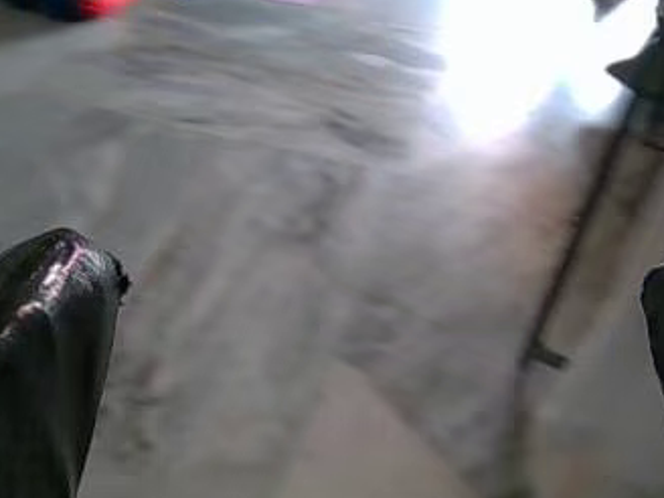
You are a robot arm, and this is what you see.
Measured from the camera, the farther of pixel [33, 282] and pixel [203, 391] is pixel [203, 391].
In this image, the depth of pixel [658, 284] is roughly ten centimetres.
Going straight from pixel [365, 395] to pixel [61, 462] covers one hundred one centimetres.
Behind pixel [61, 462], at a greater camera distance, sits pixel [365, 395], by one hundred centimetres.
In camera coordinates, pixel [207, 450] has a depth of ninety-nine centimetres.
From the lens, pixel [199, 377] is about one hundred seven centimetres away.
From pixel [658, 284] to pixel [203, 391] it is ninety-nine centimetres.
